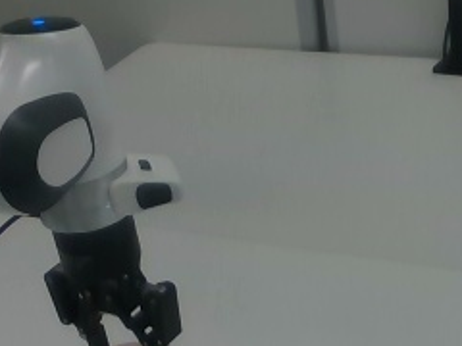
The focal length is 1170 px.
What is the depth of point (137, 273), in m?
1.082
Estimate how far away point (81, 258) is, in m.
1.050
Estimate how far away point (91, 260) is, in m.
1.050
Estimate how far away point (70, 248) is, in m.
1.049
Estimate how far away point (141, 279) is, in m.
1.088
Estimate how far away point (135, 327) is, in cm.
109.6
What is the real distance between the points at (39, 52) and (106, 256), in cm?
19.9
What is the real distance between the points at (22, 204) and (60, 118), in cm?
7.5
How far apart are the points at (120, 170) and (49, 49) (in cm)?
13.1
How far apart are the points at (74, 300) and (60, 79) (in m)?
0.280
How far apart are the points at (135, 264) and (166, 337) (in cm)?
7.4
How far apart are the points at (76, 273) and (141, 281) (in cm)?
6.2
